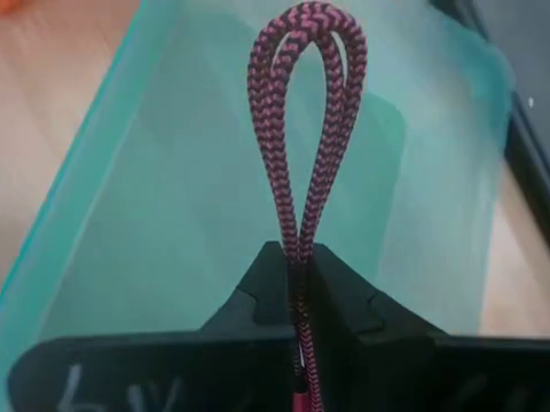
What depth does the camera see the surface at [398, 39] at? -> About 22.3 centimetres
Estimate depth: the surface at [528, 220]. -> About 30.5 centimetres
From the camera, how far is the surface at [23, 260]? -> About 15.9 centimetres
